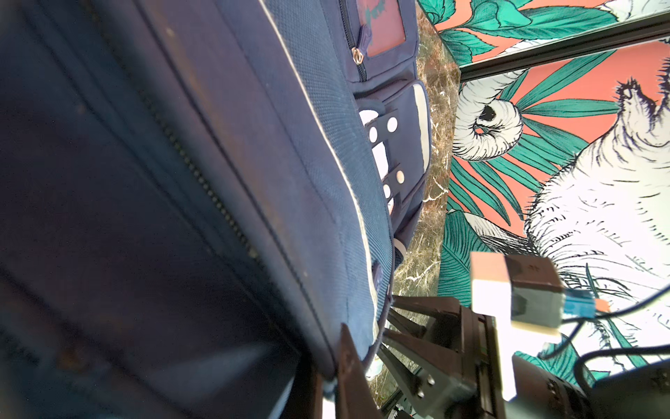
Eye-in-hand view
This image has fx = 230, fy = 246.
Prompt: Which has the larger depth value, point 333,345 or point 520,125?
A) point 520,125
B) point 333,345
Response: A

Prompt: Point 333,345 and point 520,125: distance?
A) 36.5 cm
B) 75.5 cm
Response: B

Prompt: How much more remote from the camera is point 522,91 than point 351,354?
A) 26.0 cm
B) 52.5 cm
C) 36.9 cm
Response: B

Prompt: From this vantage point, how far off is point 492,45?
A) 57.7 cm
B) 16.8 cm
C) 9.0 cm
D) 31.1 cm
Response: A

